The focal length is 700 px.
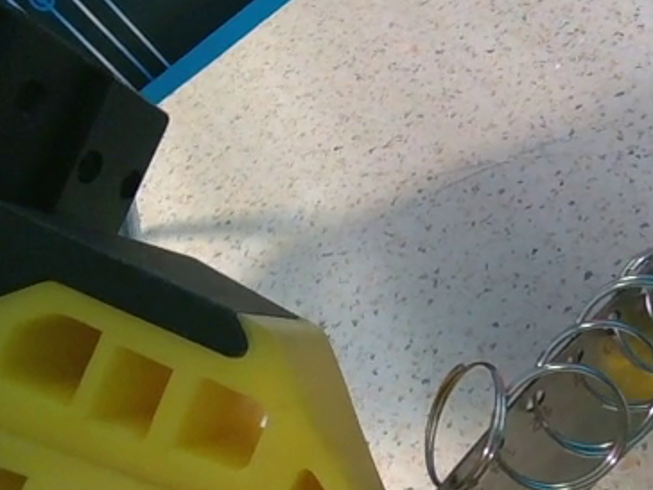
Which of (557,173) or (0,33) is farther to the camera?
(557,173)

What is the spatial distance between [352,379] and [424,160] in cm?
12.2

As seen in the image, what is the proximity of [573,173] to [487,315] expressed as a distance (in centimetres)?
7.4

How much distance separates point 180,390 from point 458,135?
0.918 ft

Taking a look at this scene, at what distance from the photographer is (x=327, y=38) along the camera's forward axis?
0.490m

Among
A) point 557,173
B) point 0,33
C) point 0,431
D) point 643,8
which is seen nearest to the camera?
point 0,431

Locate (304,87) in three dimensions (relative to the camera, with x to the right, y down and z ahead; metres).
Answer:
(-0.013, -0.100, 0.467)

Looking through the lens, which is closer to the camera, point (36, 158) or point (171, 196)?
point (36, 158)

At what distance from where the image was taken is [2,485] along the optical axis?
0.325 feet

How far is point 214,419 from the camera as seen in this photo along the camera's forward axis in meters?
0.099

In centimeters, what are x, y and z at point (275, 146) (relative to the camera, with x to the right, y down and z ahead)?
(-2.9, -5.9, 44.3)

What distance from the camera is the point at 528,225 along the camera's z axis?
0.289m

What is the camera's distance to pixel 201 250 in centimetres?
41.9

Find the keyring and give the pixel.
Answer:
(601,383)

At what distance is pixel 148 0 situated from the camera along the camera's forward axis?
61.2 centimetres

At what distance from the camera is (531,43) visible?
14.25 inches

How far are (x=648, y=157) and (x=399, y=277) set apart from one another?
117mm

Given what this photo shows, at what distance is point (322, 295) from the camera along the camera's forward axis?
336mm
